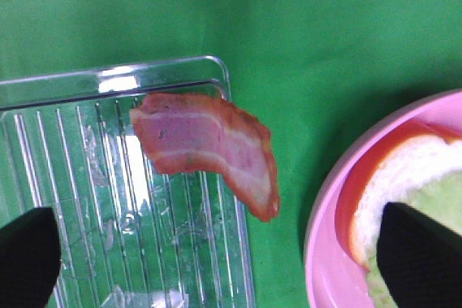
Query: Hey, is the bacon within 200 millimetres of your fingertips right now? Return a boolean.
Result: True
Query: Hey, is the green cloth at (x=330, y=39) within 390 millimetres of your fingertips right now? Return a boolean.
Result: True
